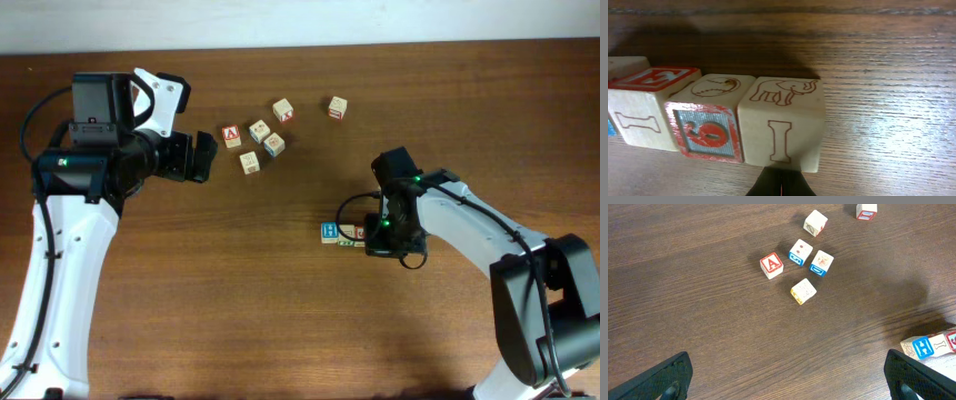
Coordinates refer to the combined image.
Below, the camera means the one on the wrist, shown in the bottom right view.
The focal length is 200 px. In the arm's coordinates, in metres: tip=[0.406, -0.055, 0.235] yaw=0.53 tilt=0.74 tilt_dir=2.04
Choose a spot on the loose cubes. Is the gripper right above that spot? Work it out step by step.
Loose cubes: pixel (803, 290)
Spot straight below the gripper: (780, 353)
Offset right in the image ≈ 0.034 m
Offset up in the image ≈ 0.100 m
Image right, in the arm's axes = (cos(yaw), sin(yaw)) = (cos(0.53), sin(0.53)) = (0.863, 0.506)
Image up, in the arm's axes = (-sin(yaw), cos(yaw)) = (-0.506, 0.863)
Move = offset right · image right + offset up · image up = 0.034 · (0.863, 0.506) + 0.100 · (-0.506, 0.863) = (-0.021, 0.104) m
New position = tip + move = (0.406, -0.055) + (-0.021, 0.104) = (0.385, 0.049) m
Length of the move = √((-0.021)² + 0.104²) = 0.106 m
Lined up (within 0.02 m)? 0.106 ≥ 0.02, so no
